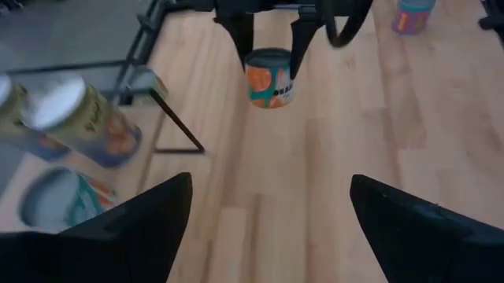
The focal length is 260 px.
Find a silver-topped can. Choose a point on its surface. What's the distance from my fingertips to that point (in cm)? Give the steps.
Where the fingertips would meet: at (277, 188), depth ~ 11.0 cm
Silver-topped can: at (72, 114), depth ~ 23.4 cm
Ahead = object depth - fingertip depth = 23.4 - 11.0 = 12.4 cm
Right of the fingertips ~ -17.8 cm
Down from the fingertips ~ -4.7 cm
Distance = sqrt(ahead**2 + right**2 + down**2) = sqrt(12.4**2 + (-17.8)**2 + (-4.7)**2) = 22.2 cm
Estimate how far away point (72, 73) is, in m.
2.182
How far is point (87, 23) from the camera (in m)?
2.534
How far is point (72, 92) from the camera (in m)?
0.246
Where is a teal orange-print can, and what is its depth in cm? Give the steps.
Position in the image: (268, 60)
Opposite edges: (266, 48), (271, 107)
Size in pixels = sqrt((271 - 266)**2 + (107 - 48)**2) = 59 px
Actual size ~ 7.6 cm
Distance = focal length * actual size / size in pixels = 260 * 7.6 / 59 = 33.5 cm
